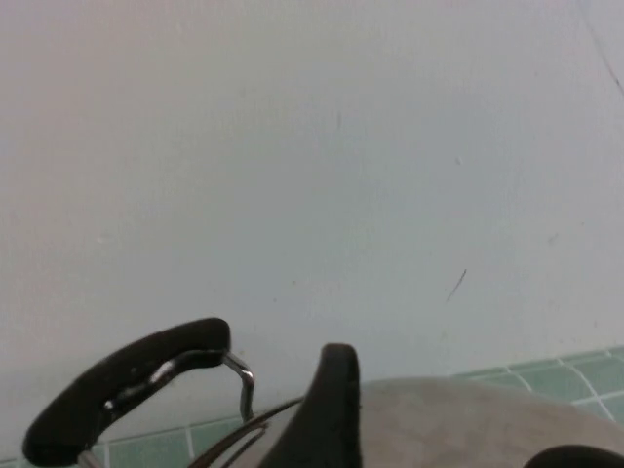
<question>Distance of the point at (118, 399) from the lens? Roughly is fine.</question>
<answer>Around 22 centimeters.</answer>
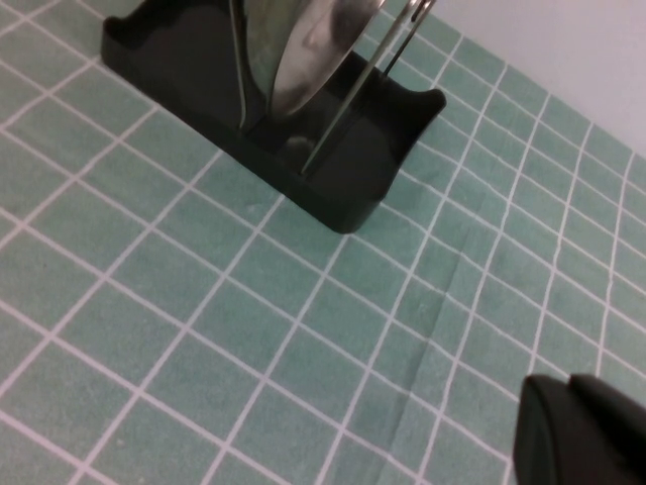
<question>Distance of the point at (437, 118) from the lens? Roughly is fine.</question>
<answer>Around 49 centimeters.</answer>
